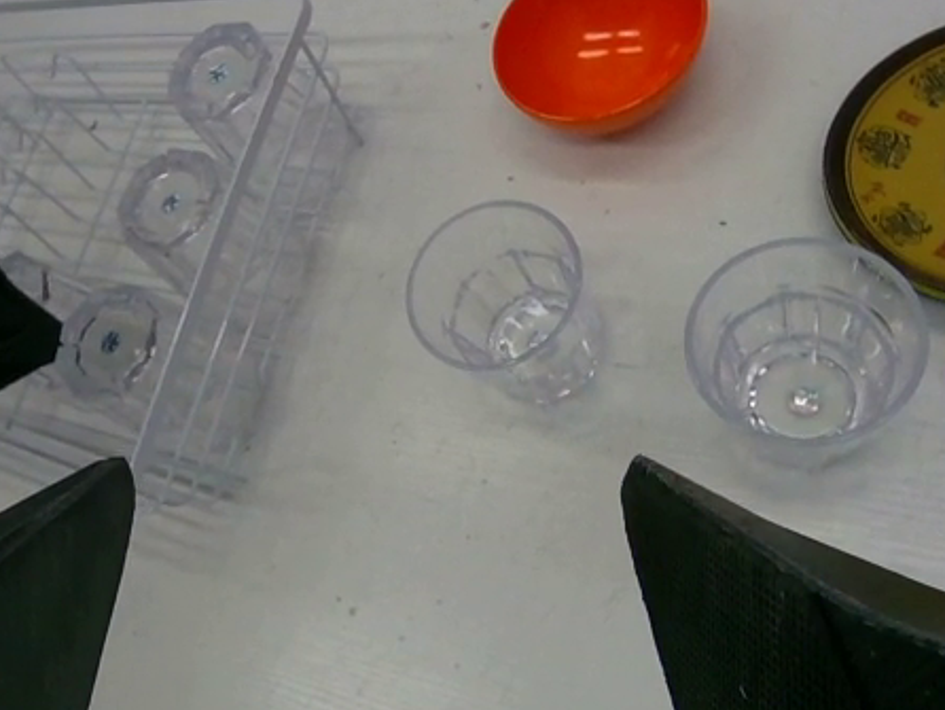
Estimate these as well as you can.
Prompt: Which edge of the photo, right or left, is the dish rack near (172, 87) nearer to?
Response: left

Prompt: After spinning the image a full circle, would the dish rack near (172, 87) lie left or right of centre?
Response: left

